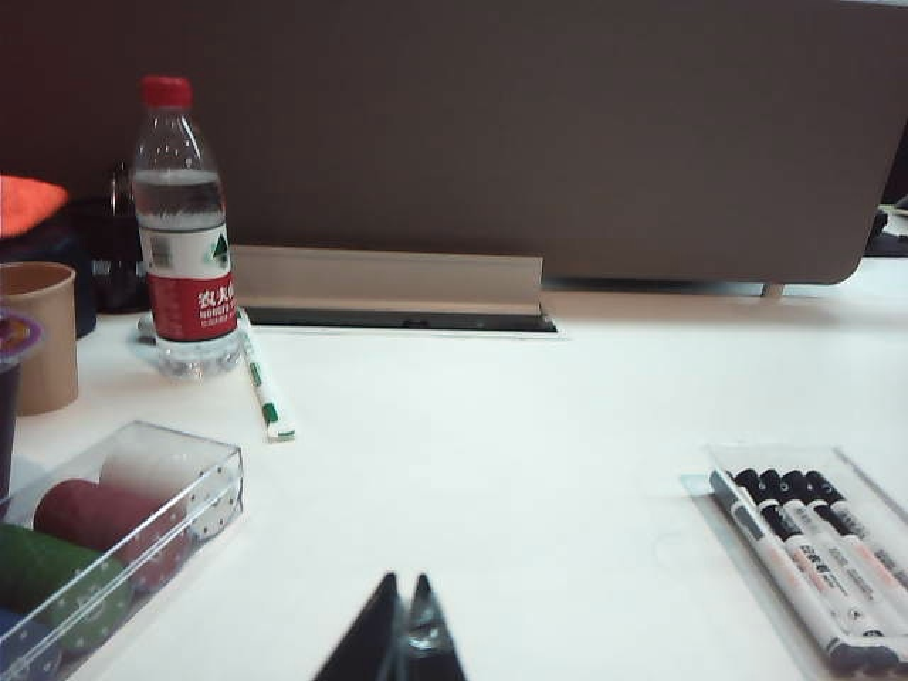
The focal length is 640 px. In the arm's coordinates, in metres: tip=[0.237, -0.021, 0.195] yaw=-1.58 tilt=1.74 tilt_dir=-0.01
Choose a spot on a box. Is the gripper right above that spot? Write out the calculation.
Box: pixel (859, 481)
Going straight down, the gripper lands: below the picture
Error right in the picture ~ 0.266 m
Error up in the picture ~ 0.290 m
Picture right, in the arm's axes = (cos(yaw), sin(yaw)) = (cos(-1.58), sin(-1.58)) = (-0.009, -1.000)
Picture up, in the arm's axes = (-sin(yaw), cos(yaw)) = (1.000, -0.009)
Move = error right * picture right + error up * picture up = 0.266 * (-0.009, -1.000) + 0.290 * (1.000, -0.009) = (0.288, -0.269) m
New position = tip + move = (0.237, -0.021) + (0.288, -0.269) = (0.525, -0.290) m
Length of the move = sqrt(0.288**2 + (-0.269)**2) = 0.394 m
Lined up (within 0.02 m)? 0.394 >= 0.02, so no
